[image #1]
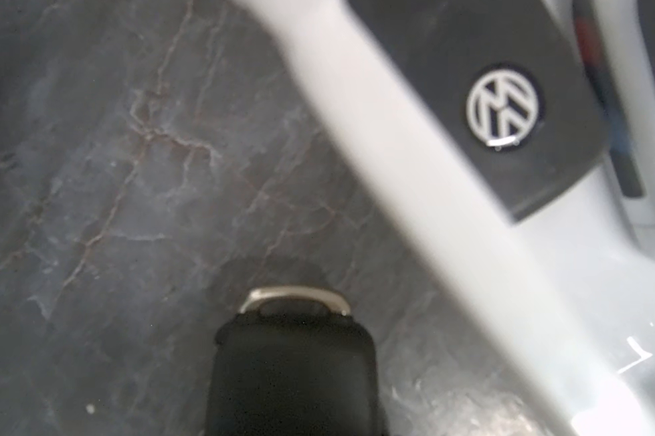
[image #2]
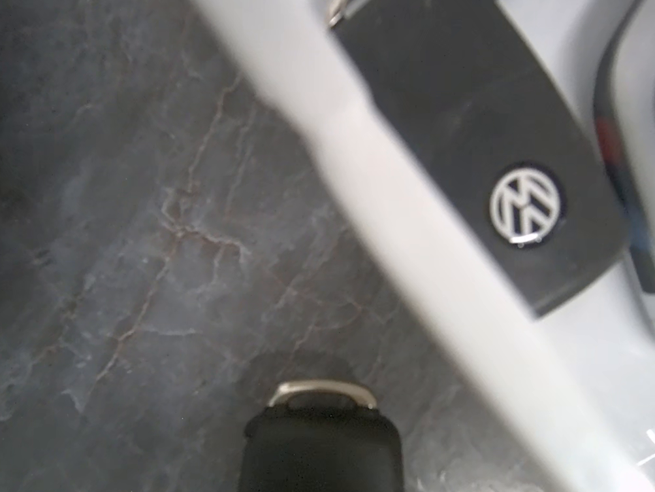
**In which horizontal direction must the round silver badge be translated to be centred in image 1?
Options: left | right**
left

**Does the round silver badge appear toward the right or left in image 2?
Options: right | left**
right

